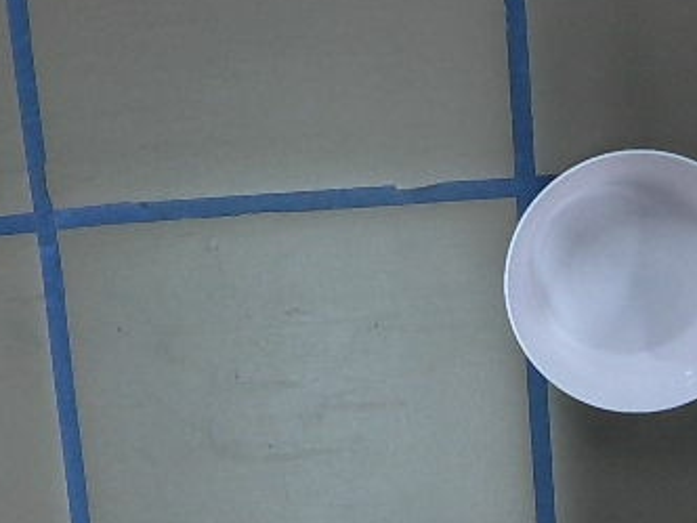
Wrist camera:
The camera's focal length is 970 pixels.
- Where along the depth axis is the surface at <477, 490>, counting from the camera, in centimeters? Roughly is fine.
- 49 centimeters
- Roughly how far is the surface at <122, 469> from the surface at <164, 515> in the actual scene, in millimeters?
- 32 millimeters
